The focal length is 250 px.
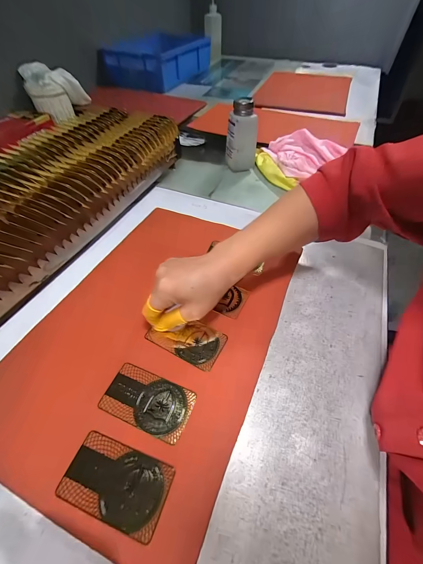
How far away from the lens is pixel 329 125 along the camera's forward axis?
69.1 cm

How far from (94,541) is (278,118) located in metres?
0.91

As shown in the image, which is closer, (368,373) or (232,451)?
(232,451)

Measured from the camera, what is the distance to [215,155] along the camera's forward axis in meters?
0.62

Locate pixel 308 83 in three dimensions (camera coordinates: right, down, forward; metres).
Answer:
(0.357, -0.726, 0.927)

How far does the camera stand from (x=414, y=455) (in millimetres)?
174

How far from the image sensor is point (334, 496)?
206mm

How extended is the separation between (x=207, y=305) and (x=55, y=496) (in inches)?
7.84

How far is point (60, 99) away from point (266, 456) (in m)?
0.89

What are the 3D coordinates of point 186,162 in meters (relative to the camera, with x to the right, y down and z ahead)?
(-0.060, -0.291, 0.615)

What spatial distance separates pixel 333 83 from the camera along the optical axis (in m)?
0.92

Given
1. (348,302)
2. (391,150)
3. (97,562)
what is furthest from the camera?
(348,302)

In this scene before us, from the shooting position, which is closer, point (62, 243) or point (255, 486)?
point (255, 486)

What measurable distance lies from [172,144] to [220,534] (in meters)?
0.58

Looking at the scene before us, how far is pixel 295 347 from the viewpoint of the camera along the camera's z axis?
0.29 m

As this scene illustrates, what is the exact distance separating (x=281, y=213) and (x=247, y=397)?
0.20 meters

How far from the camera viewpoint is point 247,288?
0.33 m

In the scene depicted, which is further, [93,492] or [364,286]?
[364,286]

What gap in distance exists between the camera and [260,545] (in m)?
0.19

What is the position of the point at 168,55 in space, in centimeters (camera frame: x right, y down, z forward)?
(-15.0, -78.2, 87.4)

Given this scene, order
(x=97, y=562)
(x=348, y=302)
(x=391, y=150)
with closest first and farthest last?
(x=97, y=562), (x=391, y=150), (x=348, y=302)

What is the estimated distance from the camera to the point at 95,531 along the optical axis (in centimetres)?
18.9

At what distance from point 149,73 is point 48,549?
1.11 metres
